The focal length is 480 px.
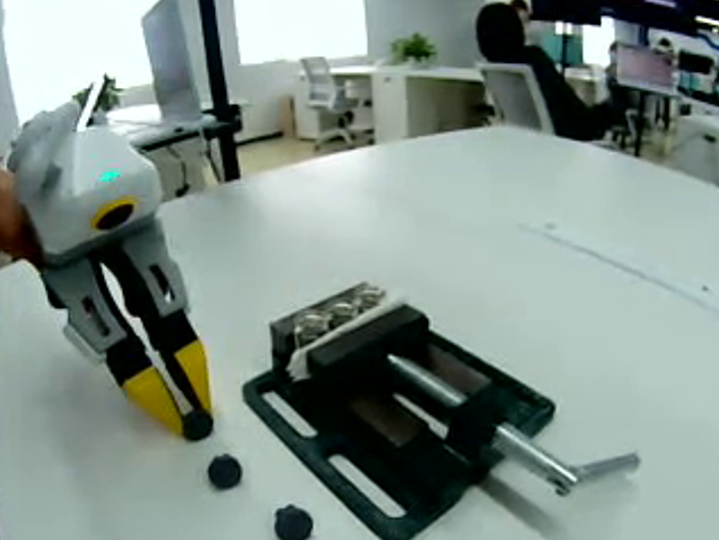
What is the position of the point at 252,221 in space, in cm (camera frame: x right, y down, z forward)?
(-13.3, -6.3, 59.8)

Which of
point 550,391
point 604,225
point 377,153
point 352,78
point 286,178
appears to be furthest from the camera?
point 352,78

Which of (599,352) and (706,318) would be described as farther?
(706,318)

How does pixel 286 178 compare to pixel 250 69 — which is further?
pixel 250 69

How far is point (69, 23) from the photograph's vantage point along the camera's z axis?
9.269ft

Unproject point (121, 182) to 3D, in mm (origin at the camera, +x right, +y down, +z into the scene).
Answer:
(-123, -50, 229)

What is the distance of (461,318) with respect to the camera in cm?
37.2

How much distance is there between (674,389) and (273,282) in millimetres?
349

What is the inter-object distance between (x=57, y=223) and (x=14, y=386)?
0.20 metres

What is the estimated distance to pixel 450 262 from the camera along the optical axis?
1.509 ft

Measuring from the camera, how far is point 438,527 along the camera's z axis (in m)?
0.21

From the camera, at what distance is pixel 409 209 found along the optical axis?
59.7 centimetres

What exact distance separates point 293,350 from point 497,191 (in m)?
0.46

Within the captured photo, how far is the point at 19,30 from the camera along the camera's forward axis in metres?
2.60

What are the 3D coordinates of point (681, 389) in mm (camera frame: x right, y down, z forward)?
(228, 73, 277)

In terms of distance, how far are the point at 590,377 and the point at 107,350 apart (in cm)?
31.2

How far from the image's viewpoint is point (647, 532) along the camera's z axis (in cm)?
18.6

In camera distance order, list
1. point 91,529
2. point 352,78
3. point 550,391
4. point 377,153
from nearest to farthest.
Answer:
point 91,529
point 550,391
point 377,153
point 352,78

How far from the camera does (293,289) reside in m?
0.43

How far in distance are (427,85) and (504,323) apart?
3.35 m

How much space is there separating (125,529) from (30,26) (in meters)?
3.91

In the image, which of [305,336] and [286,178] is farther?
[286,178]

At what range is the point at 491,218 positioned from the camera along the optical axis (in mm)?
560
